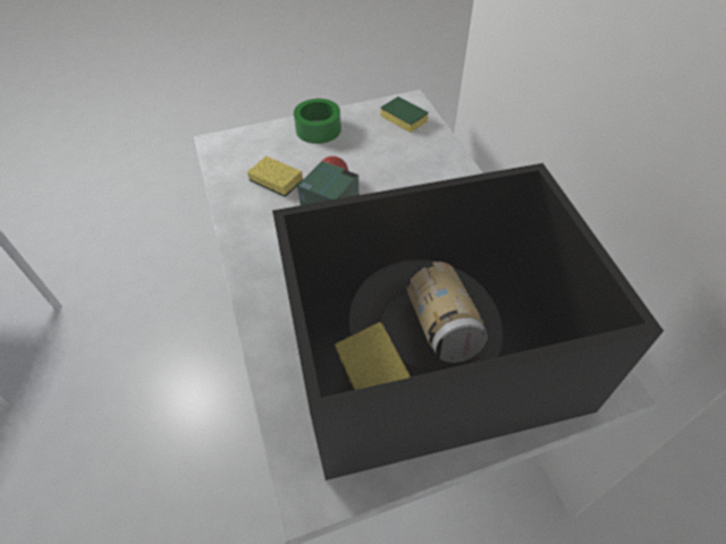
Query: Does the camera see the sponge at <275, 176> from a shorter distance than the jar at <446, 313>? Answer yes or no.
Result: No.
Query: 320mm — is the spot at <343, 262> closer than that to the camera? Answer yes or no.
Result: No.
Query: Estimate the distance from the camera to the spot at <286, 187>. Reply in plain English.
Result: Approximately 1022mm.
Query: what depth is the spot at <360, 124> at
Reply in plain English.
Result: 1188mm.
